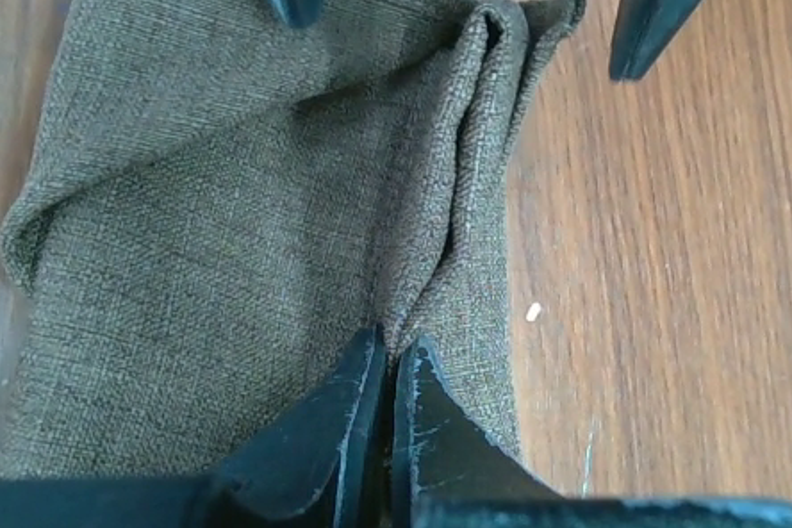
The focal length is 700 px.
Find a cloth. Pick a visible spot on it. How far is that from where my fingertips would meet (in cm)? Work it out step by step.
Where the fingertips would meet: pixel (393, 349), depth: about 14.8 cm
Cloth: pixel (252, 188), depth: about 14.8 cm
Forward = object depth - fingertip depth = 14.8 - 14.8 = 0.0 cm
Right of the fingertips: about -3.0 cm
Down from the fingertips: about -3.4 cm
Straight-line distance = sqrt(forward^2 + right^2 + down^2) = sqrt(0.0^2 + (-3.0)^2 + (-3.4)^2) = 4.5 cm
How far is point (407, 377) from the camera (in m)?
0.114
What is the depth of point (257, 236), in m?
0.147
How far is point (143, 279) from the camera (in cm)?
13.4
